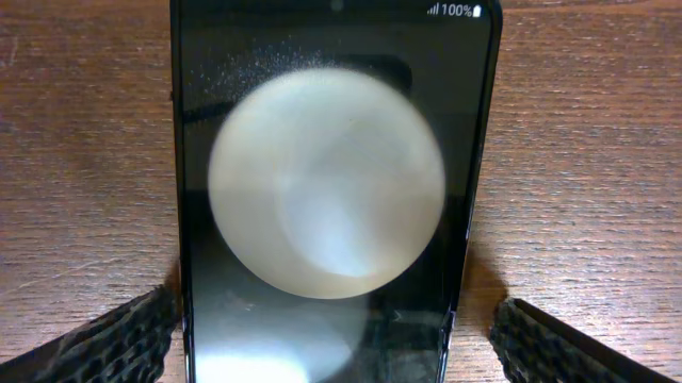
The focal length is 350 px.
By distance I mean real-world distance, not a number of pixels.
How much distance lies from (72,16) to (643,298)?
16.7cm

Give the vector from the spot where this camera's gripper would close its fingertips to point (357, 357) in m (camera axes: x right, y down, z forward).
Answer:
(0.005, 0.014, 0.003)

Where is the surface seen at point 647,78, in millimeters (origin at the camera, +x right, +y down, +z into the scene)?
(76, -28, 85)

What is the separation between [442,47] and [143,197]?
0.278 feet

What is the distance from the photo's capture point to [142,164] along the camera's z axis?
0.293 feet

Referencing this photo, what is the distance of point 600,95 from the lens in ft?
0.281

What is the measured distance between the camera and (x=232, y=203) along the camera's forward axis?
0.290 ft

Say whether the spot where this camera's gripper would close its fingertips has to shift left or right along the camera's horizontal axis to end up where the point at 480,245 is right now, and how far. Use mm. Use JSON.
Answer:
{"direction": "right", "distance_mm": 39}

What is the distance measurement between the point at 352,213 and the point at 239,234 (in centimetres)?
3.0

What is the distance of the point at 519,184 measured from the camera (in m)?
0.090

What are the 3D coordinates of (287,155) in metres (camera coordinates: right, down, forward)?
(-0.013, -0.009, 0.086)

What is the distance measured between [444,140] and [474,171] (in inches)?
0.46

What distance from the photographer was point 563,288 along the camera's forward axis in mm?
96

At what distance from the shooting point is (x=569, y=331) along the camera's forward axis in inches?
2.92

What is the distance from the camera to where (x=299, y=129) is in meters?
0.085

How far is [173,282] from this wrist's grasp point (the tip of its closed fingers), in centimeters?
4.7

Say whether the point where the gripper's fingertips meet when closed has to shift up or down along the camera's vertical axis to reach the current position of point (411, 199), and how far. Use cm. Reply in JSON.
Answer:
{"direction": "up", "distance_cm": 3.2}

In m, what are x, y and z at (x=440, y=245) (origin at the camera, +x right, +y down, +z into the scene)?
(0.026, 0.014, 0.092)

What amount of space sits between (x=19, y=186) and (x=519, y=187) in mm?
132

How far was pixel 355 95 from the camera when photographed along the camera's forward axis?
0.273 feet

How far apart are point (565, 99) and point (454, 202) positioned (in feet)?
0.123

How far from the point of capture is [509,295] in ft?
0.318
